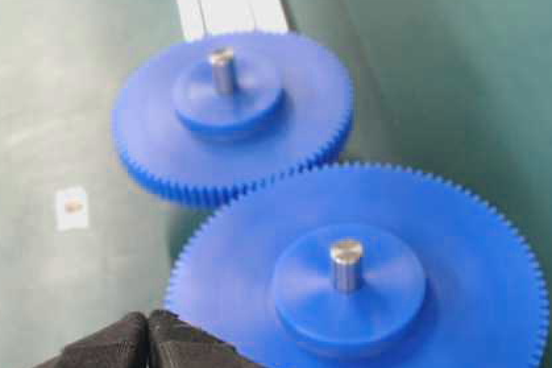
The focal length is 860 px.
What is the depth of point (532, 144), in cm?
42.6
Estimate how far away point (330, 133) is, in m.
0.387
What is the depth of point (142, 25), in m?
0.536
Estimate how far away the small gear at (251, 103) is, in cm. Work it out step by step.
Actual size ≈ 11.5 cm
Opposite edges: (121, 155), (344, 67)
Size in pixels = sqrt((344 - 121)^2 + (155 - 67)^2) = 240 px
Depth = focal length * actual size / size in pixels = 860 * 11.5 / 240 = 41.2 cm
